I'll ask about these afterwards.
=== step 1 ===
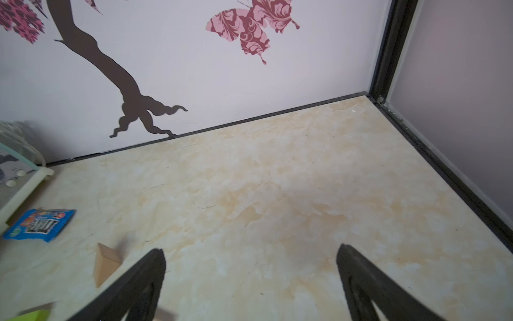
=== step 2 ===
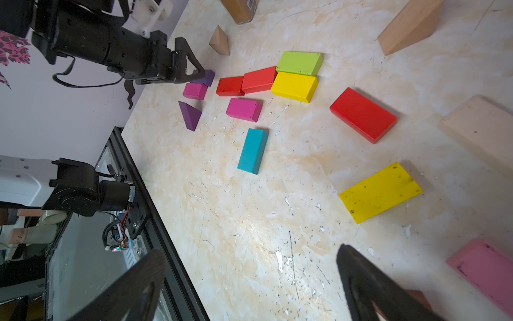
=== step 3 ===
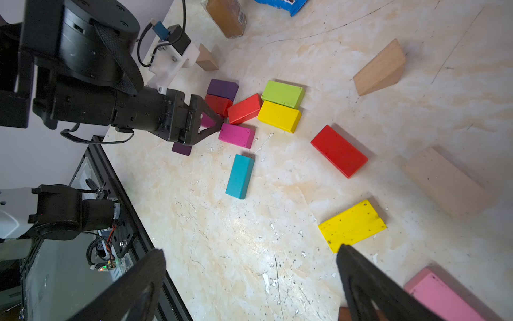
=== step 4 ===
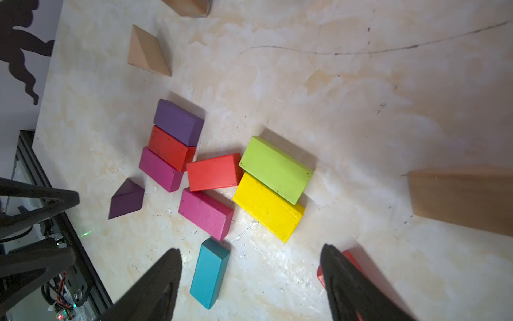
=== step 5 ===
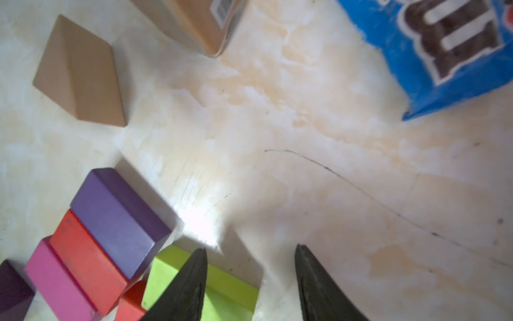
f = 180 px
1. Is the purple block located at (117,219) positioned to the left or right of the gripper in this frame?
left
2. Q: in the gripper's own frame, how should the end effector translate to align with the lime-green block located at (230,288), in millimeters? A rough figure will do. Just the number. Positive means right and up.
-12, -22
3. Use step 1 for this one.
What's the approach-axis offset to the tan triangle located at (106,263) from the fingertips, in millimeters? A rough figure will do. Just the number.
112
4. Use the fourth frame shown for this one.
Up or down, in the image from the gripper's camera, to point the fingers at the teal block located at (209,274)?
down
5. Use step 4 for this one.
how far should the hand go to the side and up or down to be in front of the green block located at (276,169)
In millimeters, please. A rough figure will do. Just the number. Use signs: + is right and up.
+22, +8
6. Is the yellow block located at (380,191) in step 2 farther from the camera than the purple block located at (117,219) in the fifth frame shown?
Yes
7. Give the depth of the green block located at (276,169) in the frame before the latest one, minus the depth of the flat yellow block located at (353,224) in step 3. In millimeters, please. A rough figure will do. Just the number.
-40
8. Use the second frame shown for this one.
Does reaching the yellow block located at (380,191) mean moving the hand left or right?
right
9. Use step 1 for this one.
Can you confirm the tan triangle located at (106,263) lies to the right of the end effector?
No
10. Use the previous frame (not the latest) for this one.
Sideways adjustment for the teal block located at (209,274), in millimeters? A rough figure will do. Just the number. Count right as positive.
-44
